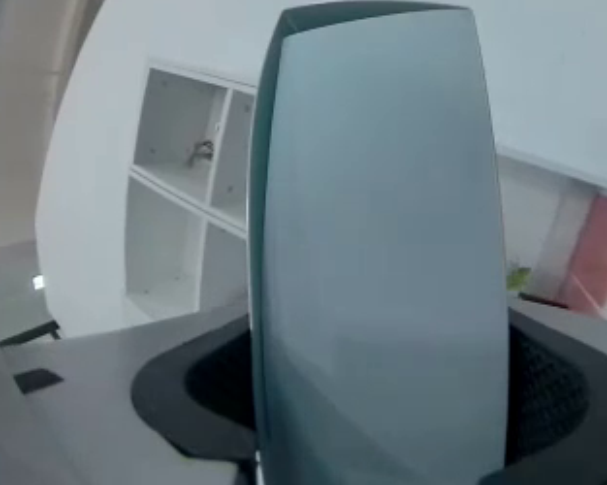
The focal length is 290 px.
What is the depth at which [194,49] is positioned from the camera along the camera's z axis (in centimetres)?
87.7

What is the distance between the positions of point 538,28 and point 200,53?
1.027 meters

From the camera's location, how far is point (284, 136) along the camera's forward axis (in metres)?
0.089

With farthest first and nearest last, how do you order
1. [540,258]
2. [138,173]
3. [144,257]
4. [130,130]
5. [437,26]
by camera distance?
[130,130] → [144,257] → [138,173] → [540,258] → [437,26]

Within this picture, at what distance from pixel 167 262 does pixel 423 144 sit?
1133 mm

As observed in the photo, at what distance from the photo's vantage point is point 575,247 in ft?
1.691

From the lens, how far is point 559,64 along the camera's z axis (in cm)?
40.9

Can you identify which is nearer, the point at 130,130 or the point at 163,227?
the point at 163,227

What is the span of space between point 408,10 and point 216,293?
838mm

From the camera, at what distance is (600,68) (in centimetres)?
36.0

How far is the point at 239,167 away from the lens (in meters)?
0.699

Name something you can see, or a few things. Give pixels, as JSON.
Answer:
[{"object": "panel", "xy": [379, 293]}]

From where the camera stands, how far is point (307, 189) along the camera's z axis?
8.7 cm

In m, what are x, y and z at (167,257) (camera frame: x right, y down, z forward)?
(-0.473, 0.064, 1.068)

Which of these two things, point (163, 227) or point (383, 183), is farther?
point (163, 227)

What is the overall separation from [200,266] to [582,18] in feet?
3.667

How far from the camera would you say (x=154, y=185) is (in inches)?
29.82

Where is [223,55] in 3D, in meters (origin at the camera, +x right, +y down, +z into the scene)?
(-0.285, -0.563, 0.825)
